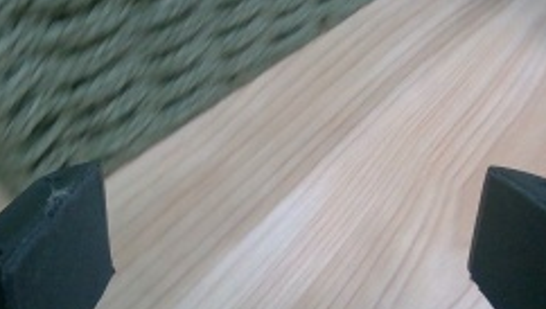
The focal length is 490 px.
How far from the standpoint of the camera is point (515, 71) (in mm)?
225

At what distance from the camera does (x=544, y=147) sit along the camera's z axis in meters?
0.196

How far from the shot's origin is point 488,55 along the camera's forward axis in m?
0.230

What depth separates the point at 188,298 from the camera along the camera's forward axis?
0.139 m

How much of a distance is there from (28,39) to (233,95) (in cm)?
9.2

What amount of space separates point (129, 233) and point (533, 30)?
21.5 centimetres

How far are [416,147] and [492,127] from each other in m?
0.037

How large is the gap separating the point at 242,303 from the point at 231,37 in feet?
0.295

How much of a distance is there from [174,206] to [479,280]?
0.095 m

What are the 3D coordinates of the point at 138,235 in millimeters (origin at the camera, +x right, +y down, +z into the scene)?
(-42, 25, 149)

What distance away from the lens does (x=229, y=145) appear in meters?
0.177

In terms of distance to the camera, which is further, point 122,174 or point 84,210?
point 122,174

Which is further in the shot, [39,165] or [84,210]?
[39,165]

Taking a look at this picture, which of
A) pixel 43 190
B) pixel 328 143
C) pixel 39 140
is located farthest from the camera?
pixel 328 143

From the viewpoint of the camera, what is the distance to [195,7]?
5.88 inches

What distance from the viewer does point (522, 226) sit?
0.085 metres

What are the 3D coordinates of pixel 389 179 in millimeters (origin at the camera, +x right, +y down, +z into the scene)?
(41, 9, 176)

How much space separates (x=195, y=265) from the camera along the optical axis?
0.146 meters

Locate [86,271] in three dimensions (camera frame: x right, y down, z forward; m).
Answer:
(-0.033, 0.021, 0.083)

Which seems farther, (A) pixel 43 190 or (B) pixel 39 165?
(B) pixel 39 165

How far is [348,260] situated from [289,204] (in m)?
0.027

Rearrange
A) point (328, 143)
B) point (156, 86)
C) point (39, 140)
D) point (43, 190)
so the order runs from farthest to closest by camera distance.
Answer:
point (328, 143), point (156, 86), point (39, 140), point (43, 190)

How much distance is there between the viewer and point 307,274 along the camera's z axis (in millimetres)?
149
